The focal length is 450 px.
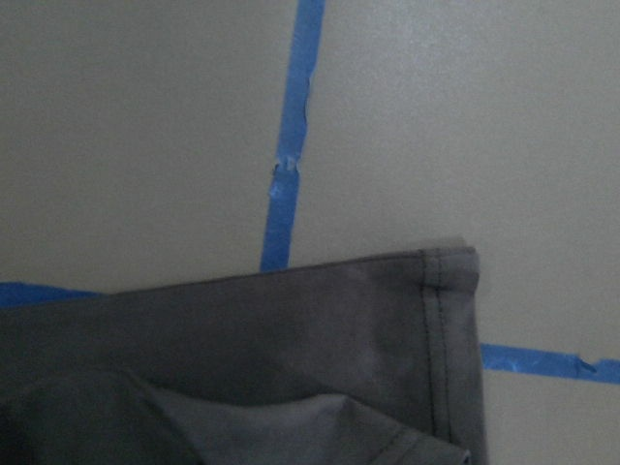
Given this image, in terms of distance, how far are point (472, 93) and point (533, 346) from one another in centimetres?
10.4

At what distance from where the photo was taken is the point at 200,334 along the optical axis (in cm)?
15.9

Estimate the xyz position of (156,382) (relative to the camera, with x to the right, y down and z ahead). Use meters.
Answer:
(-0.055, 0.053, 0.158)

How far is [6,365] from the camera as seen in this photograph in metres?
0.151

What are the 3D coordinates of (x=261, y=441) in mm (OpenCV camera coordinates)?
(-18, 75, 159)

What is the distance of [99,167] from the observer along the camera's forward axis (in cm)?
15.7

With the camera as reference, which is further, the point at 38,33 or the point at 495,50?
the point at 495,50

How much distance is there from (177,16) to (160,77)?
0.023 meters

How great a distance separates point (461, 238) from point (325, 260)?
0.180 feet

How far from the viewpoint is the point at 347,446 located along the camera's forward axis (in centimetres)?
16.1

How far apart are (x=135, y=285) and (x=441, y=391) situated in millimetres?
120

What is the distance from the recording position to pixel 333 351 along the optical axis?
0.165 meters

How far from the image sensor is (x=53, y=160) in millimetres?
155

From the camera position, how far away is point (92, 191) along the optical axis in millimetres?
157

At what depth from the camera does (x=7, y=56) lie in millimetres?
154

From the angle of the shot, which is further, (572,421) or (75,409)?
(572,421)

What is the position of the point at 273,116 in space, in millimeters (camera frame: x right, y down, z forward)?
(-14, -42, 165)

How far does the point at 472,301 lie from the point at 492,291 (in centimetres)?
1.1

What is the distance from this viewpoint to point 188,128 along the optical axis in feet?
0.529

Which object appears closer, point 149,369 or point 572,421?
point 149,369

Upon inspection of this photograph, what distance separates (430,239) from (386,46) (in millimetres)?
76
